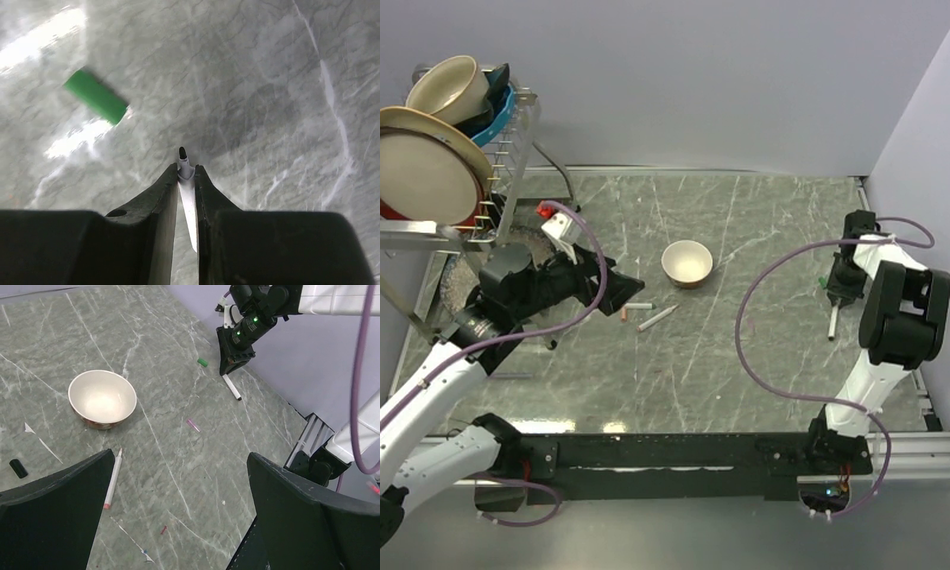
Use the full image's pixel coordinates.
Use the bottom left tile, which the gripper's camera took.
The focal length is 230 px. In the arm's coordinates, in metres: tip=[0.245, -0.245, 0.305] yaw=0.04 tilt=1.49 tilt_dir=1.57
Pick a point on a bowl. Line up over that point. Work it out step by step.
Bowl: pixel (102, 397)
Going straight down, the gripper lands at: (116, 532)
Offset right in the picture ≈ -0.074 m
Offset up in the picture ≈ 0.235 m
Picture right, in the arm's axes = (cos(yaw), sin(yaw)) = (cos(0.04), sin(0.04)) = (0.999, 0.040)
Picture up, in the arm's axes = (-sin(yaw), cos(yaw)) = (-0.040, 0.999)
Move = offset right × picture right + offset up × picture up = -0.074 × (0.999, 0.040) + 0.235 × (-0.040, 0.999) = (-0.083, 0.232) m
Goal = tip + move = (0.245, -0.245) + (-0.083, 0.232) = (0.162, -0.013) m
Length of the move = √((-0.083)² + 0.232²) = 0.246 m
Lined up already (within 0.02 m)? 0.246 ≥ 0.02, so no
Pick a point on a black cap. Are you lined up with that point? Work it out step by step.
Black cap: pixel (18, 468)
Going straight down, the gripper lands at: (116, 532)
Offset right in the picture ≈ -0.165 m
Offset up in the picture ≈ 0.078 m
Picture right, in the arm's axes = (cos(yaw), sin(yaw)) = (cos(0.04), sin(0.04)) = (0.999, 0.040)
Picture up, in the arm's axes = (-sin(yaw), cos(yaw)) = (-0.040, 0.999)
Move = offset right × picture right + offset up × picture up = -0.165 × (0.999, 0.040) + 0.078 × (-0.040, 0.999) = (-0.168, 0.071) m
Goal = tip + move = (0.245, -0.245) + (-0.168, 0.071) = (0.077, -0.174) m
Length of the move = √((-0.168)² + 0.071²) = 0.182 m
Lined up (within 0.02 m)? 0.182 ≥ 0.02, so no
